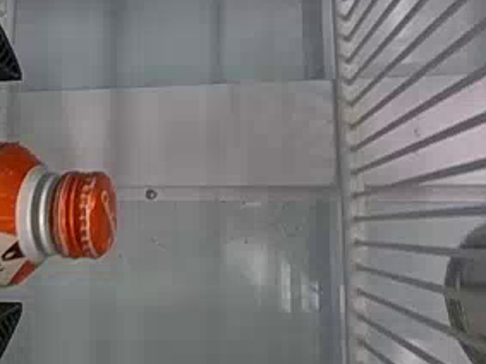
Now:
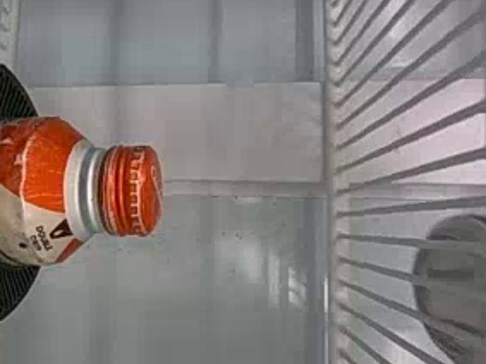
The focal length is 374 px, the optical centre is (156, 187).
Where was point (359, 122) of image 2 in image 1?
[373, 120]
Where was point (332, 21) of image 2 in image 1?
[342, 16]
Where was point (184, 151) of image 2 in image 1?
[188, 155]
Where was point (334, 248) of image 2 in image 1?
[350, 254]
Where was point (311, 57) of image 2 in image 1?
[321, 54]
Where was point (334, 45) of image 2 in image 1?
[344, 41]
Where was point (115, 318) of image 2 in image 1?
[120, 331]
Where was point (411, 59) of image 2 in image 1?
[426, 52]
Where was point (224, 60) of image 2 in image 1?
[228, 59]
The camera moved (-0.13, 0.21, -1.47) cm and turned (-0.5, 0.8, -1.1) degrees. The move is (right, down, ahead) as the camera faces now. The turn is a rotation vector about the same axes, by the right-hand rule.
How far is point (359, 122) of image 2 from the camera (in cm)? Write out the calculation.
Same point in image 1: (373, 120)
Lens distortion: small
With the camera's turn undone = (373, 120) rotated by (0.5, -0.8, 1.1) degrees = (368, 121)
Disparity in x = 368 - 359 = 9 px, too small to triangulate
Depth by eye ≈ 28.6 cm
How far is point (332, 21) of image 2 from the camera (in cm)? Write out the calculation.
Same point in image 1: (342, 16)
Lens distortion: small
With the camera's turn undone = (342, 16) rotated by (0.5, -0.8, 1.1) degrees = (340, 17)
Disparity in x = 340 - 332 = 8 px, too small to triangulate
Depth by eye ≈ 30.2 cm
